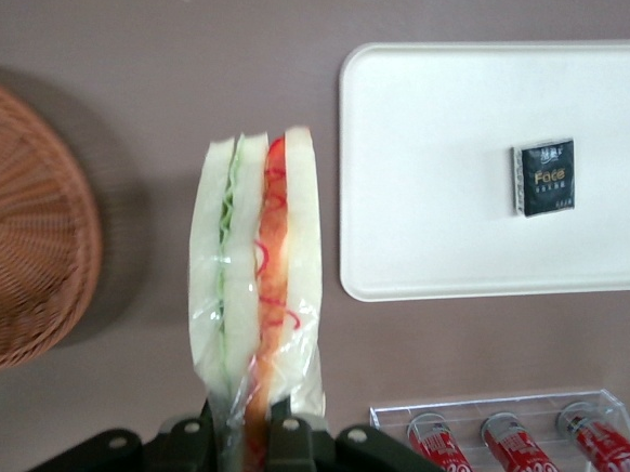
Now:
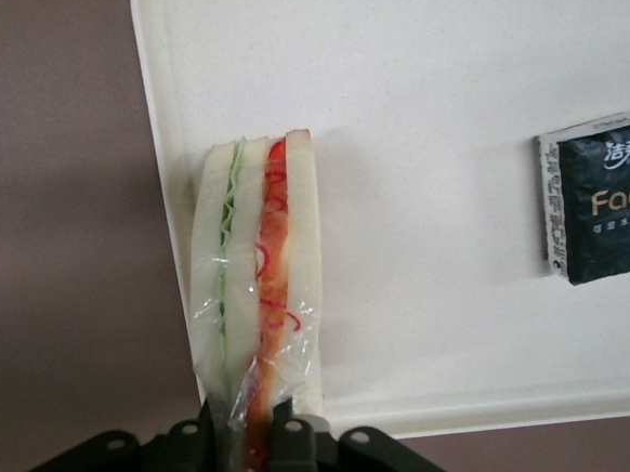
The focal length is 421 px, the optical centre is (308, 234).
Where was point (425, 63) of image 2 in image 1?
[463, 110]
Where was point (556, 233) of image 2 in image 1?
[520, 193]
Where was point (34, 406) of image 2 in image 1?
hidden
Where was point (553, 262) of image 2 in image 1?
[518, 208]
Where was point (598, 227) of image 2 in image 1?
[537, 190]
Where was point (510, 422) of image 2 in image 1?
[493, 295]
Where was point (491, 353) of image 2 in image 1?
[485, 256]
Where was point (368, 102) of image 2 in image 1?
[436, 126]
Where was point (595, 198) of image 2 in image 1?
[537, 176]
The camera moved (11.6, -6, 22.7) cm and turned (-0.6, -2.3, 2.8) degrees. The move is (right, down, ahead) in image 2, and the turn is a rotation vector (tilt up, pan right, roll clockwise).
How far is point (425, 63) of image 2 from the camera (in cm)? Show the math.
Match in image 1: (463, 110)
Lens distortion: small
With the camera's turn undone = (463, 110) rotated by (0.6, 2.3, -2.8) degrees = (477, 95)
Shift in x = 477 - 425 = 52 px
Pixels from centre = 477 - 308 = 169 px
Depth = (focal length · move right - pixels from centre · move ahead) / shift = (421 · 11.6 - 169 · 22.7) / 52 = (4883.6 - 3836.3) / 52 = 1047.3 / 52 = 20.1 cm
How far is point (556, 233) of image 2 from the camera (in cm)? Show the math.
Match in image 1: (520, 193)
Lens distortion: small
With the camera's turn undone = (520, 193) rotated by (0.6, 2.3, -2.8) degrees = (539, 177)
Shift in y = 177 - 233 = -56 px
Pixels from centre = 177 - 234 = -57 px
Depth = (focal length · move down - pixels from centre · move ahead) / shift = (421 · (-6) - (-57) · 22.7) / (-56) = (-2526 - (-1293.9)) / (-56) = -1232.1 / (-56) = 22.0 cm
